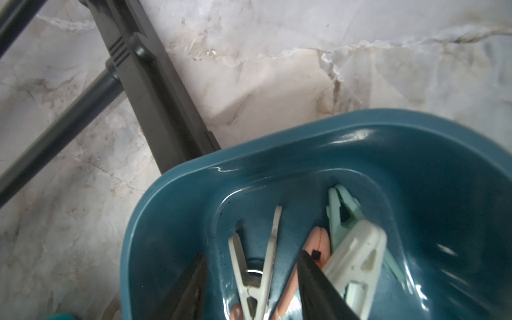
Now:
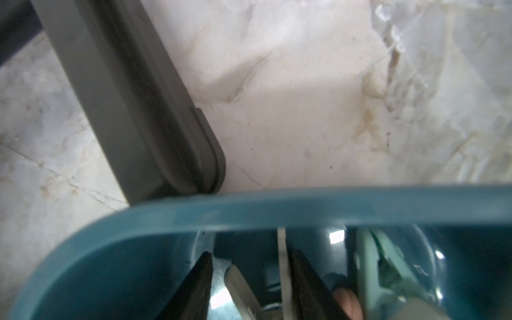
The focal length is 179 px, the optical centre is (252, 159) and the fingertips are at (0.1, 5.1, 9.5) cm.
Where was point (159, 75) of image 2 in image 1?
[185, 113]
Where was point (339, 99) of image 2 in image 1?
[301, 116]
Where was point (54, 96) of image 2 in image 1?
[122, 130]
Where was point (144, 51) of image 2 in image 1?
[176, 99]
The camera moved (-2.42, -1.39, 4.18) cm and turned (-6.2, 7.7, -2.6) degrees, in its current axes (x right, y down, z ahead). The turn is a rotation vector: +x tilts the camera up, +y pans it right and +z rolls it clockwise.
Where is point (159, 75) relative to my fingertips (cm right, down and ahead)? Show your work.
In image 1: (185, 113)
Lens distortion: small
Corrected for the turn = (185, 113) rotated by (6.2, -7.7, 2.6) degrees = (156, 84)
Parallax in y = 84 - 75 = 9 px, too small to triangulate
Estimated depth ≈ 7.9 cm
Right of the camera ≈ -4.1 cm
Down from the camera ≈ -3.4 cm
Offset = (right, down, depth) - fingertips = (-4.1, -3.4, 7.9) - (0.1, 5.1, 9.5) = (-4.2, -8.5, -1.6) cm
Between the fingers? no
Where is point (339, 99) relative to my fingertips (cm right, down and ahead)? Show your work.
In image 1: (301, 116)
Lens distortion: small
Corrected for the turn = (301, 116) rotated by (6.2, -7.7, 2.6) degrees = (279, 98)
Parallax in x = 279 - 339 = -60 px
Pixels from centre = 279 - 252 = 27 px
Depth = (focal length · move right - pixels from centre · move ahead) / parallax = (179 · (-2.42) - 27 · 4.18) / (-60) = (-433.18 - 112.86) / (-60) = -546.04 / (-60) = 9.1 cm
Right of the camera ≈ 4.4 cm
Down from the camera ≈ -2.8 cm
Offset = (right, down, depth) - fingertips = (4.4, -2.8, 9.1) - (0.1, 5.1, 9.5) = (4.3, -7.9, -0.4) cm
Between the fingers? no
